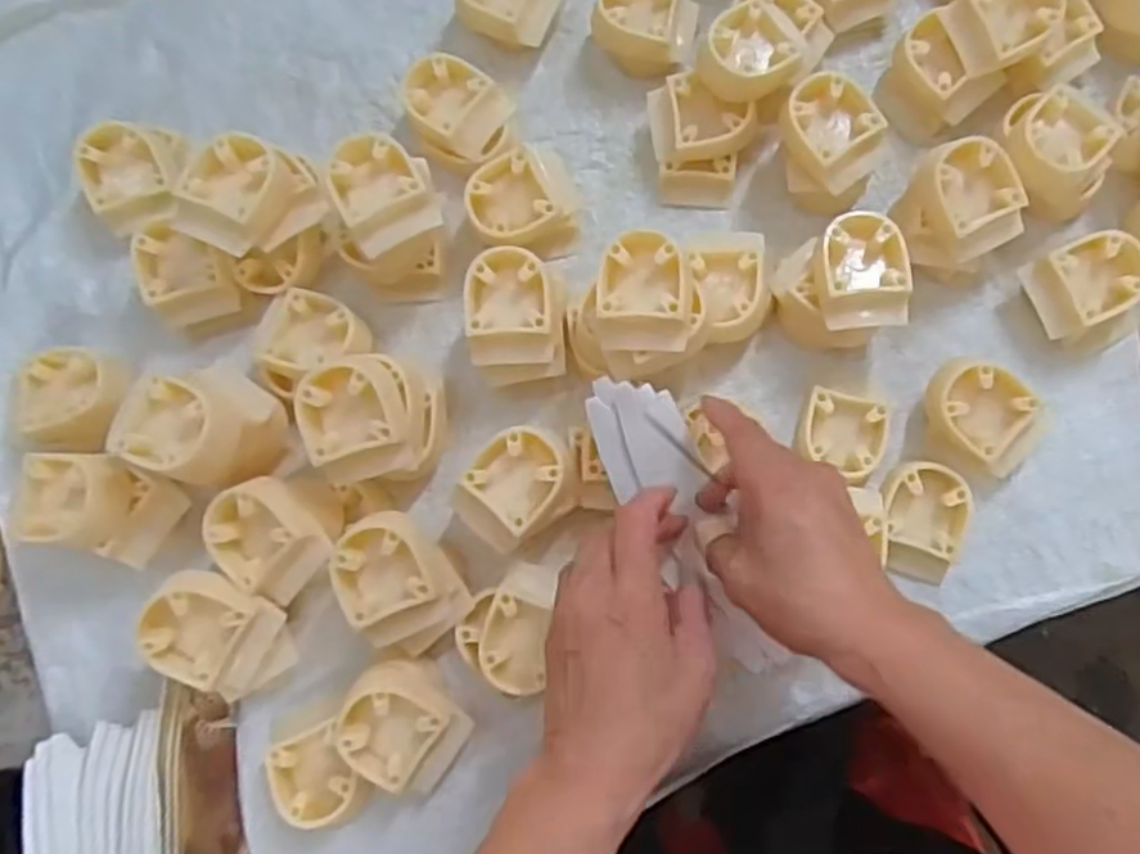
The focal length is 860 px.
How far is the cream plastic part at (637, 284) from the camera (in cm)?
44.3
